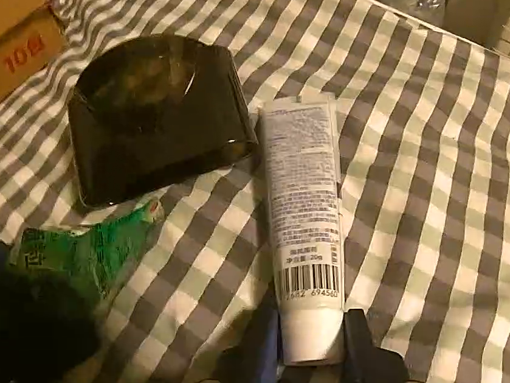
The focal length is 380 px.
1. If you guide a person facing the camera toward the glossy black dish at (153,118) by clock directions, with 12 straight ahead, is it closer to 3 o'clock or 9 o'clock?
3 o'clock
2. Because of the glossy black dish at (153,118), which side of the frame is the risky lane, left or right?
left
